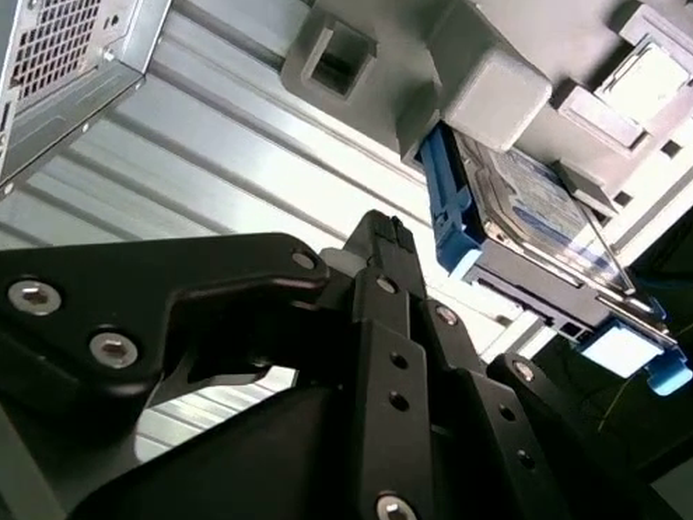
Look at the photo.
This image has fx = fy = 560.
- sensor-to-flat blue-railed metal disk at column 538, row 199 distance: 27.1 centimetres
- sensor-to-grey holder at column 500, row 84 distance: 18.5 centimetres
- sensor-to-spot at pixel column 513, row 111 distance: 18.9 centimetres
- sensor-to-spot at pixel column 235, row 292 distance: 9.8 centimetres
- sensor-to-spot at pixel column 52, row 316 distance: 7.2 centimetres
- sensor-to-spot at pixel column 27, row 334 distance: 6.7 centimetres
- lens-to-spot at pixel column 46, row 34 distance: 21.3 centimetres
